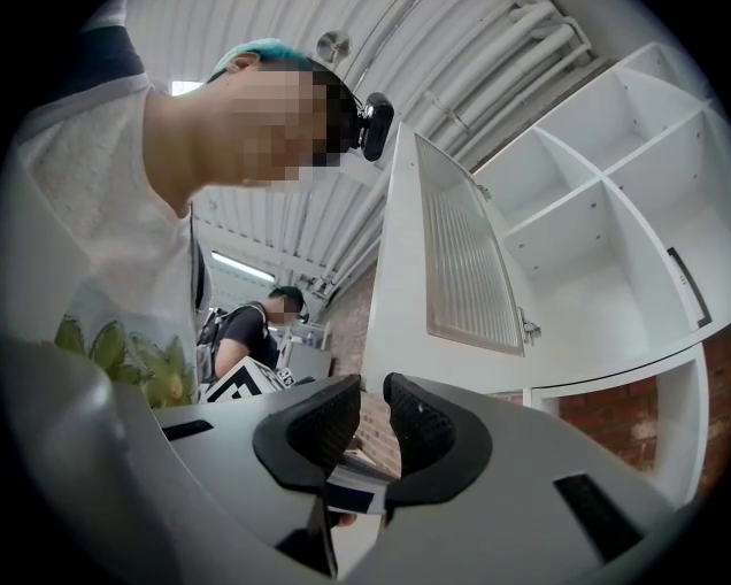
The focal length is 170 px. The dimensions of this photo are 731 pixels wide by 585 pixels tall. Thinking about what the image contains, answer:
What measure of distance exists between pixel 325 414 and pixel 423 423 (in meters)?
0.044

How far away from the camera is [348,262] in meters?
2.050

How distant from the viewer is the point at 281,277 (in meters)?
3.296

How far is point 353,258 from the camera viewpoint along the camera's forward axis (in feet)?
6.438

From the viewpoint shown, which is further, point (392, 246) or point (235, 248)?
point (235, 248)

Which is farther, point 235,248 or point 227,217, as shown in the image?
point 235,248

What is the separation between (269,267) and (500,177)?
3.381 meters

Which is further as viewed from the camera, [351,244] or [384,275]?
[351,244]

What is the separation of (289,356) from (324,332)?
0.952m

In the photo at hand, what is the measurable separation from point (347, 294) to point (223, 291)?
3.266 meters

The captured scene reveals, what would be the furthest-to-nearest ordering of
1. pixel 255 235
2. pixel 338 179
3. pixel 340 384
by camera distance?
pixel 255 235 → pixel 338 179 → pixel 340 384

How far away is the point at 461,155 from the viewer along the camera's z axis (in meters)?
0.840

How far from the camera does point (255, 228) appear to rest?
2.324 metres

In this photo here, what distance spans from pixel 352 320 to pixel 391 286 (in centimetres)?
192.1

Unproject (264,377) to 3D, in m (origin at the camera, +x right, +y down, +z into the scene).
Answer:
(-0.090, 0.076, 0.136)

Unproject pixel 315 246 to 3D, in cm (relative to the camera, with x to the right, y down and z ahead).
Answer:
(-74.6, -68.2, 250.4)

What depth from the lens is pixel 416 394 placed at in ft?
0.246

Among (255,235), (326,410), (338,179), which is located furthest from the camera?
(255,235)

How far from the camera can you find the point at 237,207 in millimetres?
1974

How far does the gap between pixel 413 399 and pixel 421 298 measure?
0.288ft

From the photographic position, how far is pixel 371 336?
122mm

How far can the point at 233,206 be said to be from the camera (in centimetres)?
195.2

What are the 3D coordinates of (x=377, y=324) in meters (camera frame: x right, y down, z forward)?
(0.009, 0.023, 0.125)
